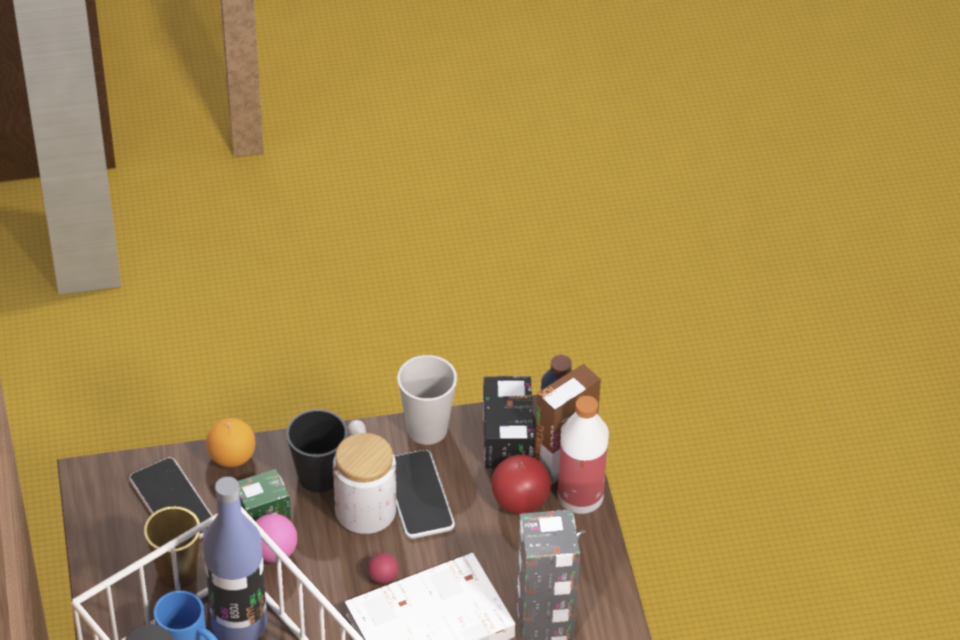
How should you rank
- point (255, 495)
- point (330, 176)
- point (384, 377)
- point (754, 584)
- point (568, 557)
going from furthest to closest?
point (330, 176), point (384, 377), point (754, 584), point (255, 495), point (568, 557)

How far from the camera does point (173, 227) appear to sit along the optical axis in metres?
5.397

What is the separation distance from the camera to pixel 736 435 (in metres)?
5.060

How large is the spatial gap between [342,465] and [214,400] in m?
1.496

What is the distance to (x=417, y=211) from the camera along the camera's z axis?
543.7cm

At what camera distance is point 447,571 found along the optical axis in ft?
11.954

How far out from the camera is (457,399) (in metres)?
5.108

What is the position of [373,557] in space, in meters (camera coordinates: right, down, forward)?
(-0.146, 0.326, 3.649)

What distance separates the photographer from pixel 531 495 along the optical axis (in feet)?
12.136

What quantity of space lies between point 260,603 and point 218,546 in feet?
0.471

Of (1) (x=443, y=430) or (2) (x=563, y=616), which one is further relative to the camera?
(1) (x=443, y=430)

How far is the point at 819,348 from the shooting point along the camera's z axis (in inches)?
205.05

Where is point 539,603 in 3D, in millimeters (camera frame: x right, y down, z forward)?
(79, 377, 3536)

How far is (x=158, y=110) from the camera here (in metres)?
5.621

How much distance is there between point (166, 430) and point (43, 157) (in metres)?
0.564

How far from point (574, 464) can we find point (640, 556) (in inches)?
48.36

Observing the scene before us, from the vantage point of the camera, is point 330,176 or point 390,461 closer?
point 390,461
